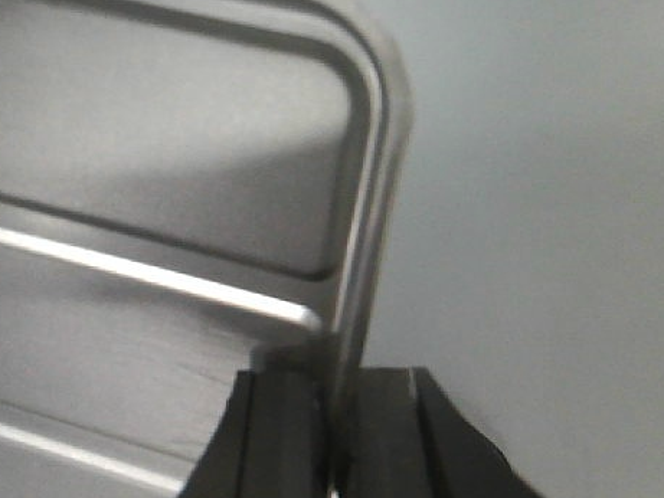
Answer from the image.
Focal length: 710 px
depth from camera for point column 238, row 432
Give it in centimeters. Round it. 10
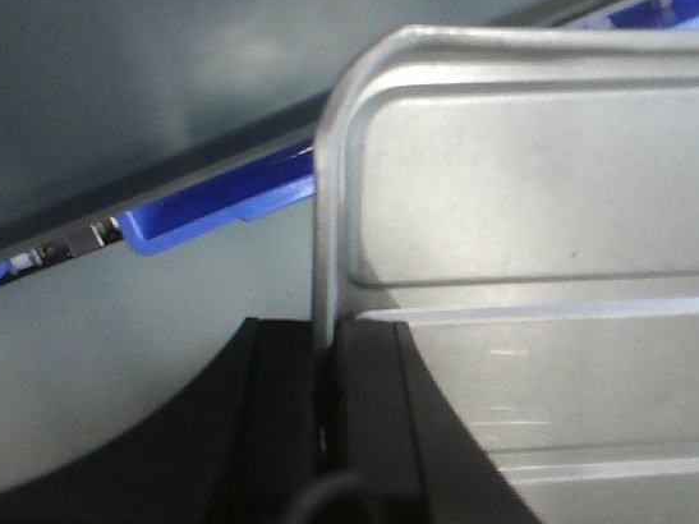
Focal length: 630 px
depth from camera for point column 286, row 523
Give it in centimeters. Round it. 7
